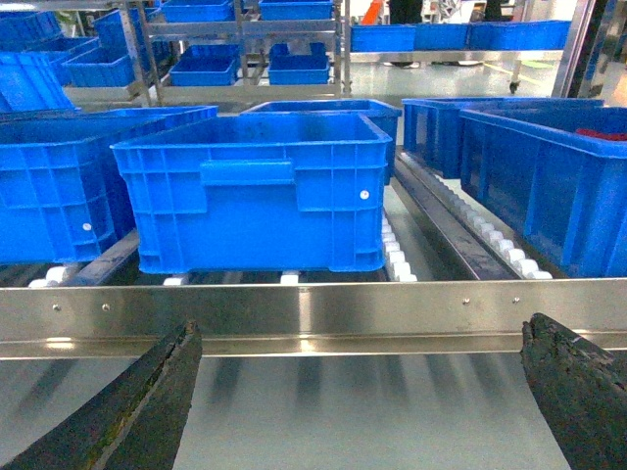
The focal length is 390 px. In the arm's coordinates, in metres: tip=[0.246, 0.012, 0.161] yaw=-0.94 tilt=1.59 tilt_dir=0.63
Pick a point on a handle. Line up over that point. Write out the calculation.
Handle: at (217, 171)
Going straight down, the gripper lands: below the image
Offset right in the image ≈ -0.129 m
Offset up in the image ≈ 0.332 m
Image right, in the arm's axes = (cos(yaw), sin(yaw)) = (cos(-0.94), sin(-0.94)) = (0.590, -0.808)
Image up, in the arm's axes = (-sin(yaw), cos(yaw)) = (0.808, 0.590)
Move = offset right × image right + offset up × image up = -0.129 × (0.590, -0.808) + 0.332 × (0.808, 0.590) = (0.192, 0.300) m
New position = tip + move = (0.246, 0.012) + (0.192, 0.300) = (0.438, 0.312) m
Length of the move = √(0.192² + 0.300²) = 0.356 m
Already lined up (within 0.02 m)? 0.356 ≥ 0.02, so no
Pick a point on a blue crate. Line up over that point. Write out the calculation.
Blue crate: at (247, 191)
Going straight down, the gripper lands: below the image
Offset right in the image ≈ -0.100 m
Offset up in the image ≈ 0.342 m
Image right, in the arm's axes = (cos(yaw), sin(yaw)) = (cos(-0.94), sin(-0.94)) = (0.590, -0.808)
Image up, in the arm's axes = (-sin(yaw), cos(yaw)) = (0.808, 0.590)
Move = offset right × image right + offset up × image up = -0.100 × (0.590, -0.808) + 0.342 × (0.808, 0.590) = (0.217, 0.283) m
New position = tip + move = (0.246, 0.012) + (0.217, 0.283) = (0.463, 0.295) m
Length of the move = √(0.217² + 0.283²) = 0.357 m
Already lined up (within 0.02 m)? 0.357 ≥ 0.02, so no
